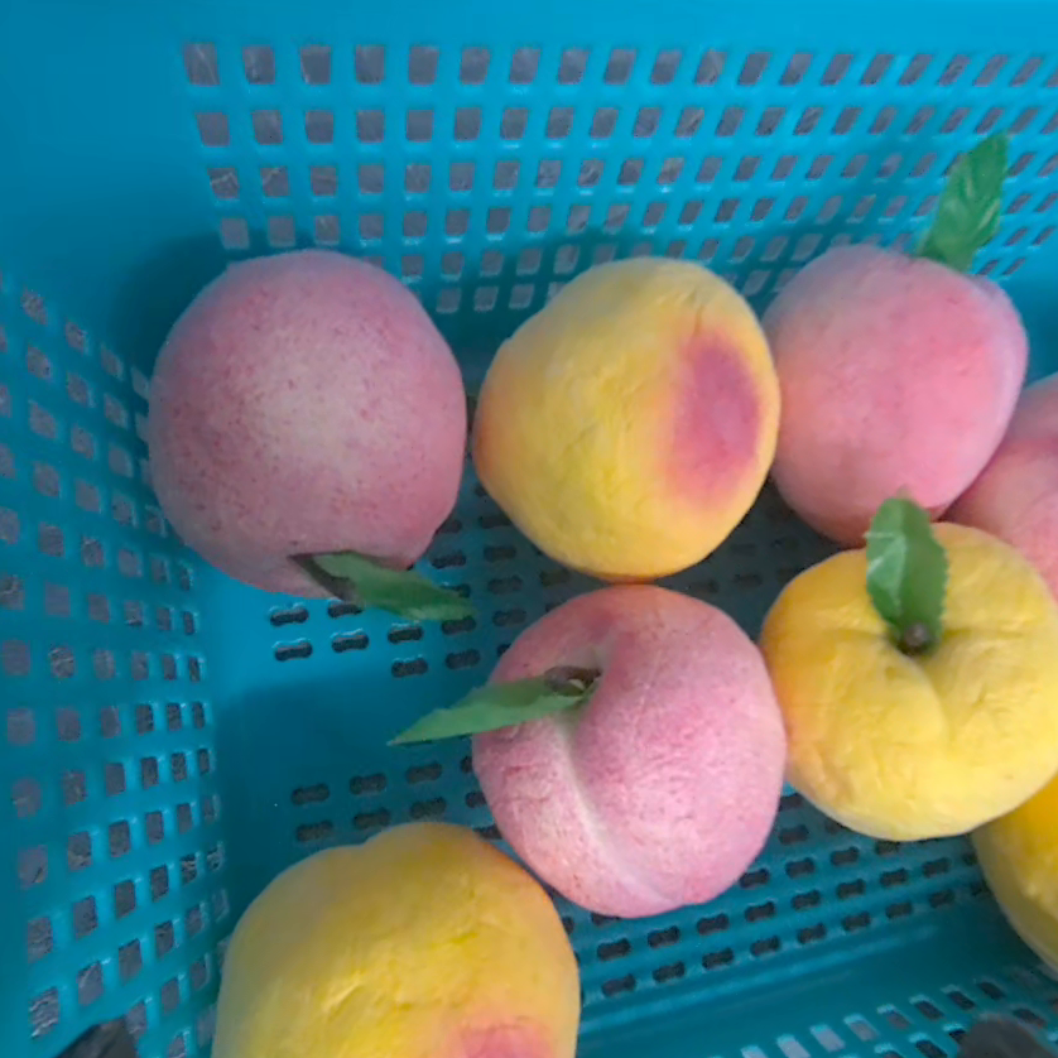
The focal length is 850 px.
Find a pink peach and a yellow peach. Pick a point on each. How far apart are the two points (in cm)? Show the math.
Pink peach: at (304, 388), depth ≈ 16.7 cm
Yellow peach: at (633, 388), depth ≈ 18.4 cm
Gap across the image ≈ 6.6 cm
Depth gap = 18.4 - 16.7 = 1.7 cm
Straight-line distance = √(gap across the image² + depth gap²) = √(6.6² + 1.7²) = 6.8 cm
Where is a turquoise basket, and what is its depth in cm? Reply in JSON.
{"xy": [136, 87], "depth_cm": 16.0}
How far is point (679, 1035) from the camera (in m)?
0.23
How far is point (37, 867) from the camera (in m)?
0.14
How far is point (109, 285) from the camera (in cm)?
18.5
